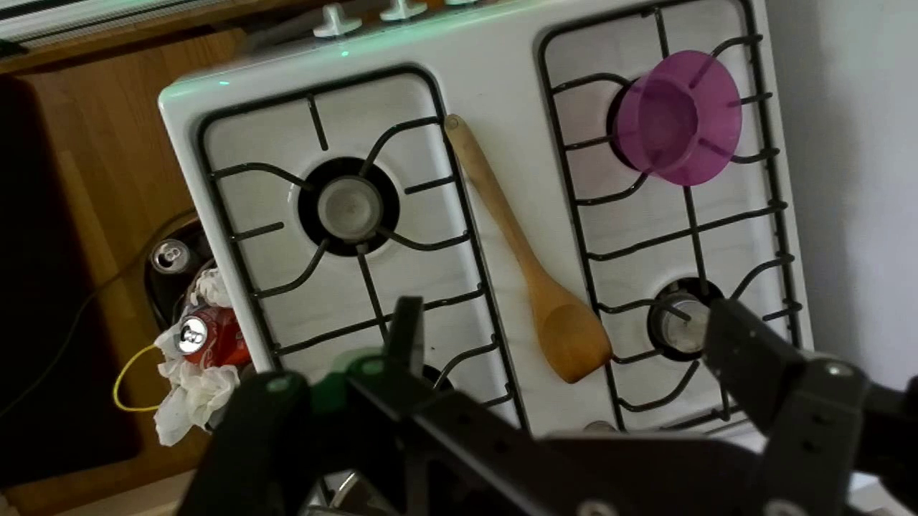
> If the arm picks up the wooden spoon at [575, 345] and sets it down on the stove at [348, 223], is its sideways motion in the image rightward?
no
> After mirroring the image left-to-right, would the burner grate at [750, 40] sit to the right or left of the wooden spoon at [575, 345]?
left
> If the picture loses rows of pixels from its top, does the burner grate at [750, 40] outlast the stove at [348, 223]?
no
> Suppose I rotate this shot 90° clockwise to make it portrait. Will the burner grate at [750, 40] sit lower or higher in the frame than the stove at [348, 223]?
lower
